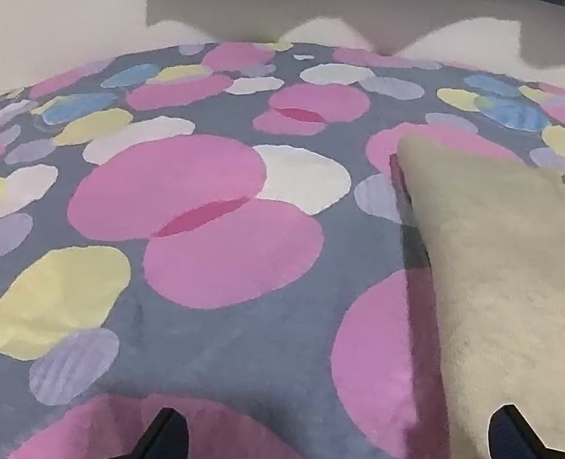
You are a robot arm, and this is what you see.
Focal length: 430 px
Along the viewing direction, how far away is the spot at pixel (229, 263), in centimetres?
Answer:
24.9 cm
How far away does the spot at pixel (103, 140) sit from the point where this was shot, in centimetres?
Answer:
43.8 cm
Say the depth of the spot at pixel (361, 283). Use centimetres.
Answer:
22.7 cm
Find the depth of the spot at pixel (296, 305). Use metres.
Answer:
0.214 m
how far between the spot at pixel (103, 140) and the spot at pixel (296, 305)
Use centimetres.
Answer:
33.3 cm
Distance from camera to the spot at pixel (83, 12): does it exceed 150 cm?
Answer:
no
